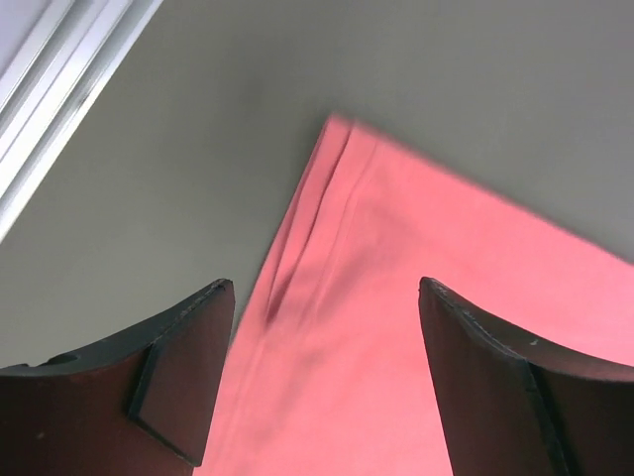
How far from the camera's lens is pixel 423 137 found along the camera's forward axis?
222 mm

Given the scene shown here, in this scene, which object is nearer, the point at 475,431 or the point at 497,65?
the point at 475,431

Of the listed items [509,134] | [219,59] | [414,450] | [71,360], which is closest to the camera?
[71,360]

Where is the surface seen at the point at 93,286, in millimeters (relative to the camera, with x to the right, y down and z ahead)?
(-128, 26, 214)

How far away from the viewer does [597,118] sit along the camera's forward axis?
23.4 cm

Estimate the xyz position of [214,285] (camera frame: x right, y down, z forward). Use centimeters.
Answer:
(-3.8, 1.7, 13.8)

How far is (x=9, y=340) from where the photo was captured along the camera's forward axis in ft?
0.701

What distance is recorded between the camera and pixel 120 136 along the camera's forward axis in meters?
0.203

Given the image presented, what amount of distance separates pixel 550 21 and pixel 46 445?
284 millimetres

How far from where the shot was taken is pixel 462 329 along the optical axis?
10.1 cm

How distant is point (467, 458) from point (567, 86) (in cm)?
22.4

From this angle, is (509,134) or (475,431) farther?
(509,134)

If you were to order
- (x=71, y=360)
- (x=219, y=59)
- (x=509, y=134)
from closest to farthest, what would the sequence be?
(x=71, y=360)
(x=219, y=59)
(x=509, y=134)

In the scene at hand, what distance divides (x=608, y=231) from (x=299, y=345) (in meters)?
0.211

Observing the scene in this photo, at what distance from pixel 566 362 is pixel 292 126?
17.6 centimetres

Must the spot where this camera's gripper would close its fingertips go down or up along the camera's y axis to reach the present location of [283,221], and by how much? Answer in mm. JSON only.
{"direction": "up", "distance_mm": 29}

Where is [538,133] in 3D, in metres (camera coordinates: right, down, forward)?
(0.130, -0.063, 0.230)

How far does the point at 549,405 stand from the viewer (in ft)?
0.202

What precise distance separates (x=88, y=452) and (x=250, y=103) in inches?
7.10

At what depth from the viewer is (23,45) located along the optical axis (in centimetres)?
21.1

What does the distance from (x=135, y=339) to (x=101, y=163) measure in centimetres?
15.2

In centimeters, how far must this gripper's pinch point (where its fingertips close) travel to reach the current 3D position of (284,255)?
7.6

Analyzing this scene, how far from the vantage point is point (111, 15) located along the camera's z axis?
0.203 meters

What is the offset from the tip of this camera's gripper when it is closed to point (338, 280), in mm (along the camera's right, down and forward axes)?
(9, 5, 79)

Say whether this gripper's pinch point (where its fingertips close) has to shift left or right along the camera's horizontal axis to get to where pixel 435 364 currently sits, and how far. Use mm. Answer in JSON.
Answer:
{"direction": "right", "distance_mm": 36}

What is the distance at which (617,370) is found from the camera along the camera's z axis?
0.065m

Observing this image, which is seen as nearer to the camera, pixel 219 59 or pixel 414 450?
pixel 219 59
